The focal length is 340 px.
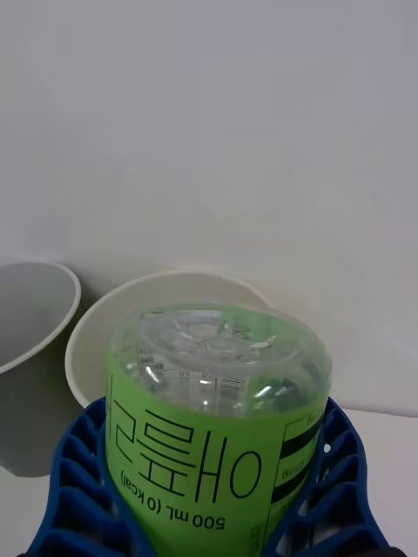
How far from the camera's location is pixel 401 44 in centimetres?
24.7

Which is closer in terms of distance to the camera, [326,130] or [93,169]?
[326,130]

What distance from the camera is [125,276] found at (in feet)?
1.447

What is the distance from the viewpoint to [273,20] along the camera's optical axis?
254mm

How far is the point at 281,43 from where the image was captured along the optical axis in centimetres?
26.0

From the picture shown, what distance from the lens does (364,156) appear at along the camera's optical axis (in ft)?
0.976

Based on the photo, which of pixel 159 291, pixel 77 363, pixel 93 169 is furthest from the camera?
pixel 159 291

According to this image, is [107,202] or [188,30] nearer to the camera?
[188,30]

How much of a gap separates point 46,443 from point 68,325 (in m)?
0.174

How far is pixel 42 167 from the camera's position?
0.369 meters

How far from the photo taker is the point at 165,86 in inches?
11.62

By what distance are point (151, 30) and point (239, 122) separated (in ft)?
0.332

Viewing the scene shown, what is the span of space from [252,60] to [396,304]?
296 millimetres

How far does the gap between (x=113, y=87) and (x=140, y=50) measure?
0.040 meters

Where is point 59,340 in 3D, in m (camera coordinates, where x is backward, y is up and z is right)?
(-0.350, -0.061, -0.149)

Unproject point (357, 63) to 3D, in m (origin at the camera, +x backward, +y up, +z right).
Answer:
(-0.258, 0.167, 0.116)

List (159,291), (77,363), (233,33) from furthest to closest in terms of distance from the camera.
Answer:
(159,291) → (77,363) → (233,33)

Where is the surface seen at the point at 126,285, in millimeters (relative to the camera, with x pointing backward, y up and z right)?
(-398, -6, -91)

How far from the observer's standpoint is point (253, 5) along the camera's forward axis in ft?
0.824

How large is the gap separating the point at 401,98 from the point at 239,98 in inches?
5.08

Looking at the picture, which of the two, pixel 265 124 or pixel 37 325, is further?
pixel 37 325

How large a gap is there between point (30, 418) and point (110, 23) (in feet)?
1.291

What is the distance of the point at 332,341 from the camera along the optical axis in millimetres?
445
